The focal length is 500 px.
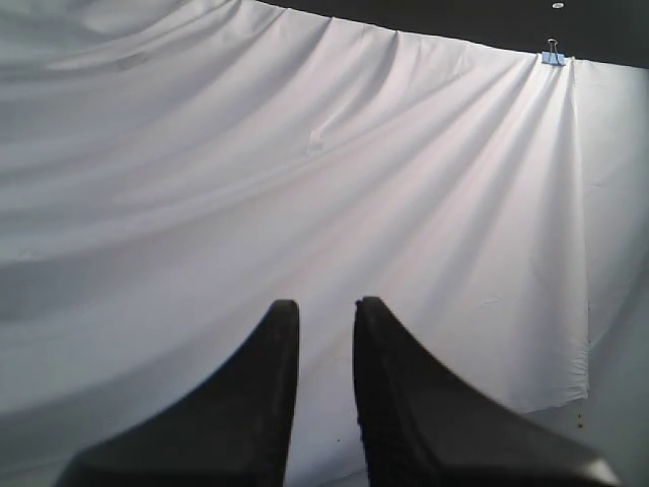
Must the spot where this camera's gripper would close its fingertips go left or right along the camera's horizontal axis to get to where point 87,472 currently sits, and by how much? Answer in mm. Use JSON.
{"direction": "left", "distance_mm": 26}

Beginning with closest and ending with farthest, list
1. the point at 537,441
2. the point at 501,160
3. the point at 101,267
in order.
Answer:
the point at 537,441 < the point at 101,267 < the point at 501,160

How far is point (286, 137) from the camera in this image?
0.989m

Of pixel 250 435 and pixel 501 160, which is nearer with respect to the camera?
pixel 250 435

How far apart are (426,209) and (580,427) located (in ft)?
1.799

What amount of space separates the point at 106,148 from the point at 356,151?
479mm

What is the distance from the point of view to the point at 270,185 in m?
0.980

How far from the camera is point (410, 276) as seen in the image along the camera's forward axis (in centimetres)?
100.5

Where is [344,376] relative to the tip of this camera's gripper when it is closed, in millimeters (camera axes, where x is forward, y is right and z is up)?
(877, 41, -279)

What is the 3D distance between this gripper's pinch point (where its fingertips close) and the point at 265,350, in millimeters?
34

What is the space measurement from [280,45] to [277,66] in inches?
1.68

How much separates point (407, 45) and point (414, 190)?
0.964 ft

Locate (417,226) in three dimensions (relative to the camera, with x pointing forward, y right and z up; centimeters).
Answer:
(101.2, 19.2, -1.2)

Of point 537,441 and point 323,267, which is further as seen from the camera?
point 323,267

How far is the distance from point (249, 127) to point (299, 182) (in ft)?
0.474

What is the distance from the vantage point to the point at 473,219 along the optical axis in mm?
1020

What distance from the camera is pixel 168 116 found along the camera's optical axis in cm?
96.7

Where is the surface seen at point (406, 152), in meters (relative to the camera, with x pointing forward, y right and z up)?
(1.009, 0.169, 0.138)

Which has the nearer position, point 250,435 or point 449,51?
point 250,435

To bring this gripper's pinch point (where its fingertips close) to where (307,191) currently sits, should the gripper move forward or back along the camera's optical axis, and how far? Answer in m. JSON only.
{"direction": "forward", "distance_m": 0.872}

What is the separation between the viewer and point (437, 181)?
1.016m

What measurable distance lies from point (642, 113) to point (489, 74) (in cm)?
33.3

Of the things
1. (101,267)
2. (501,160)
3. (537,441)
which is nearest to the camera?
(537,441)

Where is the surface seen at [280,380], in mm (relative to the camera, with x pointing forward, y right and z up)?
(79, -7, -25)

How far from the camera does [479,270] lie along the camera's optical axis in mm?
1021

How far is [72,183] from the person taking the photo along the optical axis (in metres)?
0.939

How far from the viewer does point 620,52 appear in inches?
41.39
